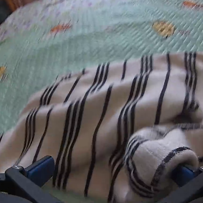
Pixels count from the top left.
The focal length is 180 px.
Tell me how far it is between point column 36, row 191 and the striped sweater seen at column 132, row 103. [mm] 190
What's the camera's distance to point column 202, row 58 in mm? 300
What depth would a depth sensor at the camera report for the striped sweater seen at column 132, row 103 in mm? 243
For the log: distance between point column 168, row 174 and point column 136, row 58 in mm? 342
Depth reading at point column 36, row 191 in mm? 73
What's the camera depth reading for point column 104, row 67 in mm? 372
Please tell me the depth of point column 136, row 58 as seen from the camera. [mm] 417
